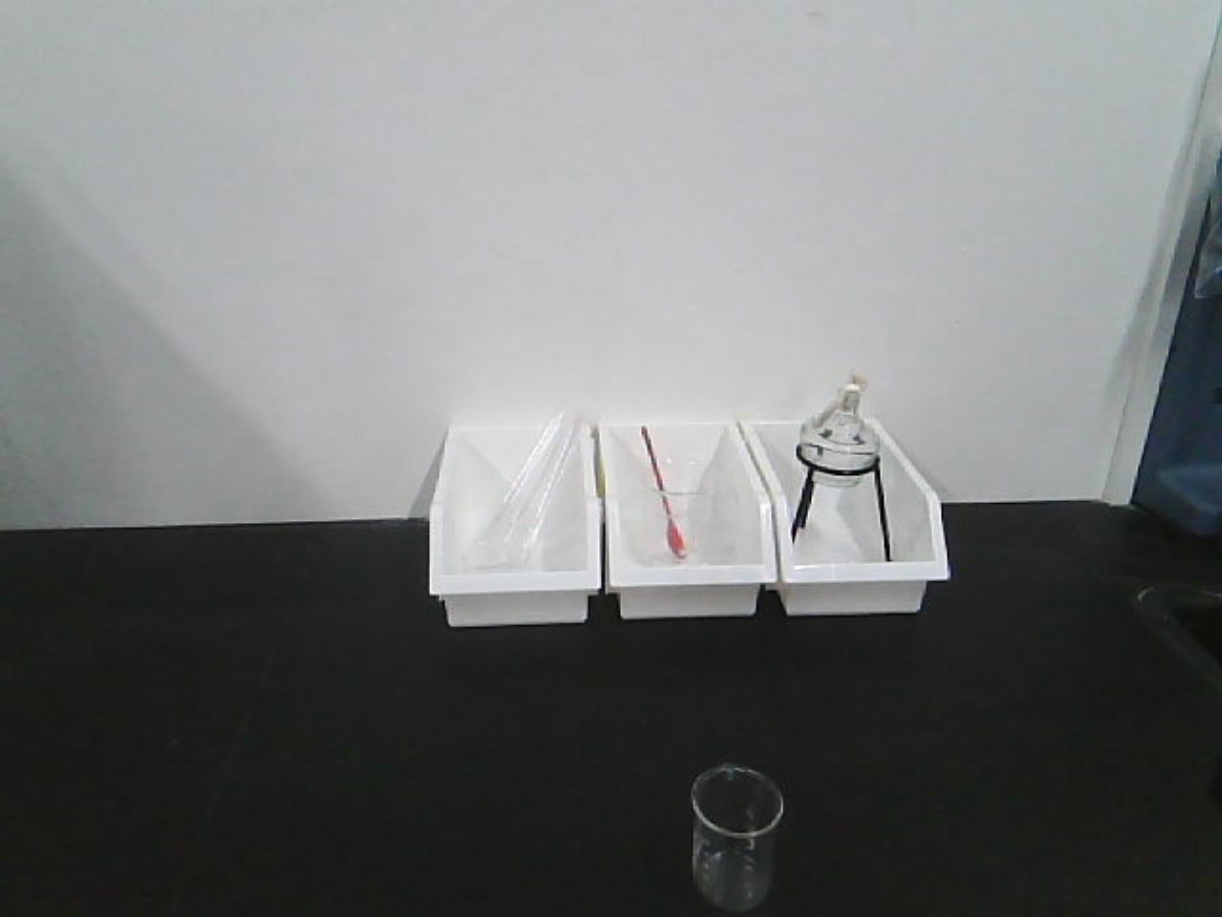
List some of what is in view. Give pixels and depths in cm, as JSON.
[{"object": "blue equipment at right", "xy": [1179, 488], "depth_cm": 104.5}, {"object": "small beaker in bin", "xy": [678, 514], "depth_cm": 99.4}, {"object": "black metal tripod stand", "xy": [802, 509], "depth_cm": 105.3}, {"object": "red glass dropper", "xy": [674, 533], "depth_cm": 98.5}, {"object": "clear glass tubes", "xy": [524, 484], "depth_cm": 103.0}]
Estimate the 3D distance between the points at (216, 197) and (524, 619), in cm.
51.1
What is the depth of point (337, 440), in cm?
101.9
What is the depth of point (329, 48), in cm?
87.1
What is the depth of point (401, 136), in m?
0.903
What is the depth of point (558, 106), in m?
0.902
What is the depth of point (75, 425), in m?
0.991
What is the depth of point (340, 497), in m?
1.052
